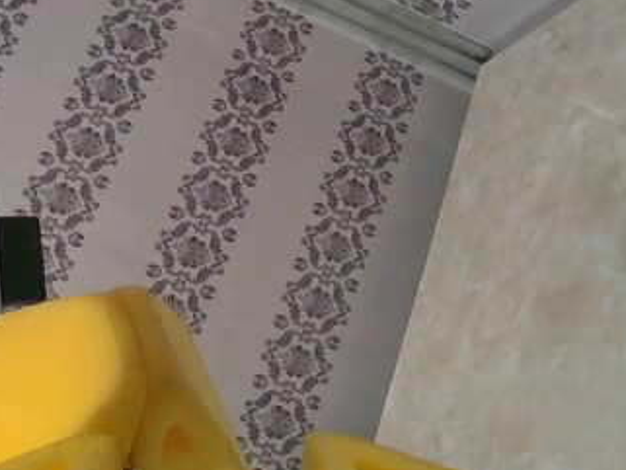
**What's the distance to the spot at pixel 547,375 from the camera position?**
approx. 0.508m

**I'd like the distance from the camera to the spot at pixel 599,299.**
approx. 0.488m

**Looking at this photo, what's the depth of the spot at pixel 215,285?**
approx. 0.738m

**If you measured straight from the spot at pixel 547,375 to the spot at pixel 587,164 with a ruler, what would you get?**
approx. 0.149m

**At what distance from the camera does the spot at pixel 498,326 appear?**
approx. 0.582m

